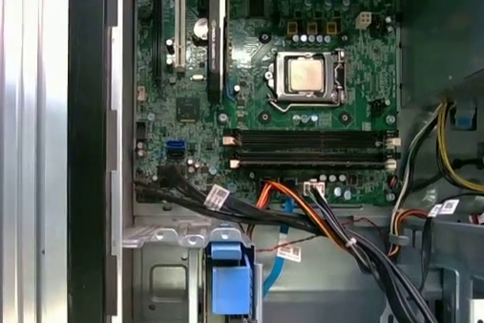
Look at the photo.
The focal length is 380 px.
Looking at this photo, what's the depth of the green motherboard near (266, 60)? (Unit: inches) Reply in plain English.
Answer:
In camera coordinates, the green motherboard near (266, 60) has a depth of 13.7 inches.
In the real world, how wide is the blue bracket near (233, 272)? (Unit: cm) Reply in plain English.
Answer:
Measured across, the blue bracket near (233, 272) comes to 2.3 centimetres.
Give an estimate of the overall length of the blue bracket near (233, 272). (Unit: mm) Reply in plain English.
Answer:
The real-world length of the blue bracket near (233, 272) comes to approximately 40 millimetres.
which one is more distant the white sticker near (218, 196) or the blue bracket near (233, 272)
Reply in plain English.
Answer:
Of the two, the white sticker near (218, 196) and the blue bracket near (233, 272), the farther is the white sticker.
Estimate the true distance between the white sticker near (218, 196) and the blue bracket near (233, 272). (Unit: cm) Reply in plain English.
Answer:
Measured point to point, the white sticker near (218, 196) and the blue bracket near (233, 272) are 8.1 centimetres apart.
